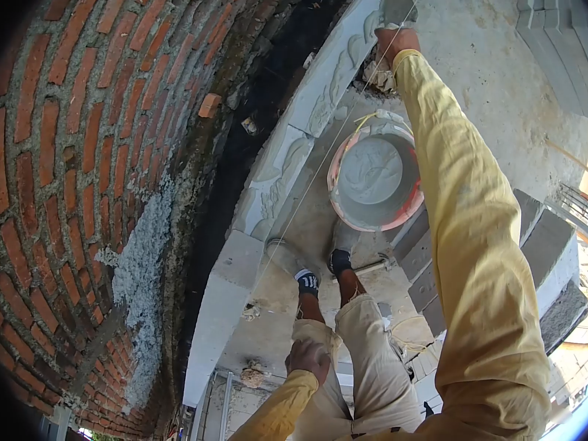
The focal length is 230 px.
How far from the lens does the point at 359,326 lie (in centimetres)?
52.2

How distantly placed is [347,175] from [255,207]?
11.33 inches

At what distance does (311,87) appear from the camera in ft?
1.46

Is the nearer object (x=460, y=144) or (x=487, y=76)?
(x=460, y=144)

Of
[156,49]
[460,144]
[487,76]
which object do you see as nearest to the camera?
[460,144]

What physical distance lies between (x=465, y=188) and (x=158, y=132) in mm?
806

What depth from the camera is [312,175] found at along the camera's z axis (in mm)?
758

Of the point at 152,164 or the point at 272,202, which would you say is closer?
the point at 272,202

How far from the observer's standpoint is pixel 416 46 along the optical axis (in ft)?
0.80

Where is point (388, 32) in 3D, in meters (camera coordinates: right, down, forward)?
(0.143, -0.295, 0.238)

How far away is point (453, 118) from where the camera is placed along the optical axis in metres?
0.17

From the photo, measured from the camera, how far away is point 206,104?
0.81 metres

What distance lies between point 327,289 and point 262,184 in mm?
634

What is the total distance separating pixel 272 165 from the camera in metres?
0.53

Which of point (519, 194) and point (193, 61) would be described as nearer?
point (519, 194)

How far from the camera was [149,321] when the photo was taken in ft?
3.78

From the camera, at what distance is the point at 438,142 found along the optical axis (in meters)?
0.19

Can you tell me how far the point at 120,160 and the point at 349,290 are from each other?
30.72 inches

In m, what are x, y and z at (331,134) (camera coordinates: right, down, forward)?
(0.119, -0.278, 0.688)

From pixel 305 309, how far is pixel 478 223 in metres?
0.64

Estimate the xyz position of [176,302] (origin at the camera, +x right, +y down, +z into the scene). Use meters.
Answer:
(-0.979, 0.680, 1.599)

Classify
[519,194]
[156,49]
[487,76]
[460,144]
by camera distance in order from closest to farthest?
1. [460,144]
2. [519,194]
3. [156,49]
4. [487,76]

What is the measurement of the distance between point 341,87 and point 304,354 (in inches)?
25.56
